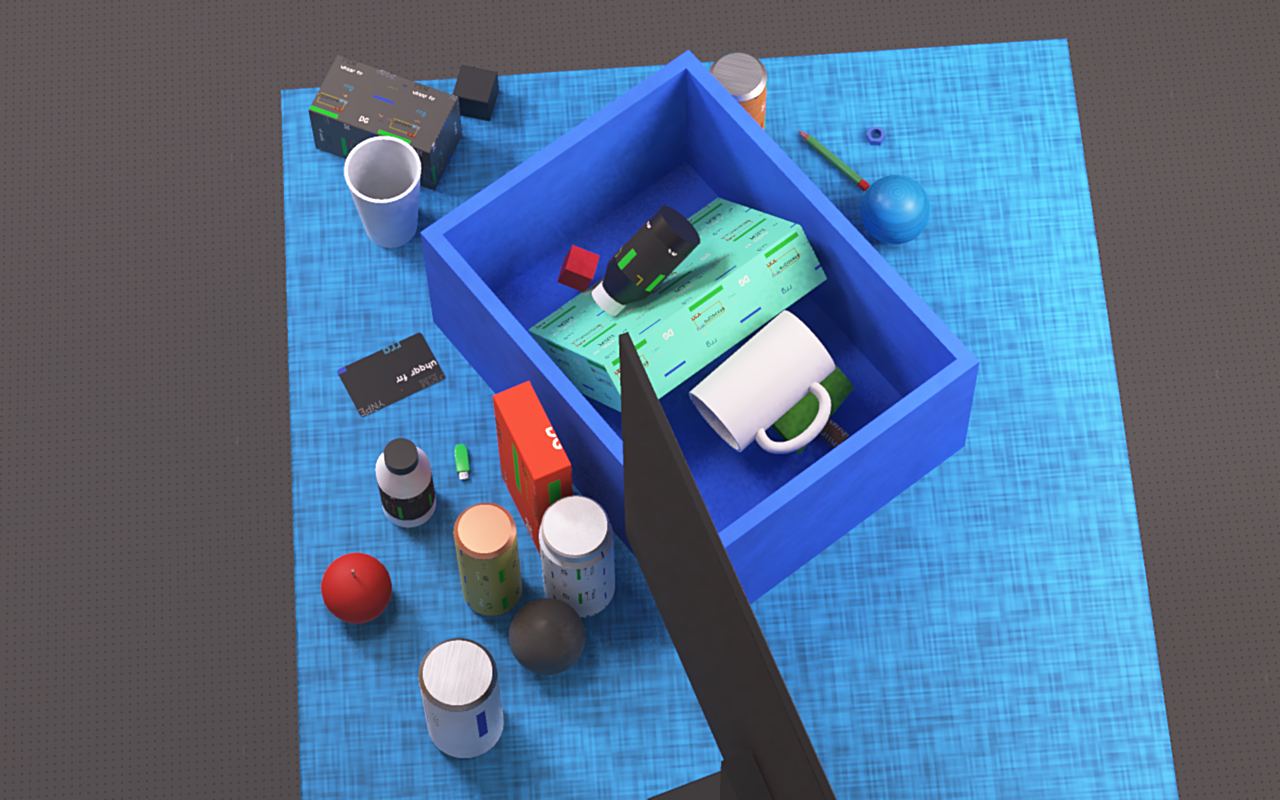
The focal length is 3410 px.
### please estimate depth for the plug at pixel (462, 461)
Measure in meters. Use a full sentence.
The plug at pixel (462, 461) has a depth from the camera of 3.06 metres.

### Of the cup at pixel (385, 189) and the spot at (398, 65), which is a longer way from the camera? Use a full sentence.
In terms of distance to the camera, between the cup at pixel (385, 189) and the spot at (398, 65) the larger belongs to the spot at (398, 65).

### From this vantage point, how far off is the spot at (499, 694) in meters? Use a full sentence.
The depth of the spot at (499, 694) is 2.89 metres.

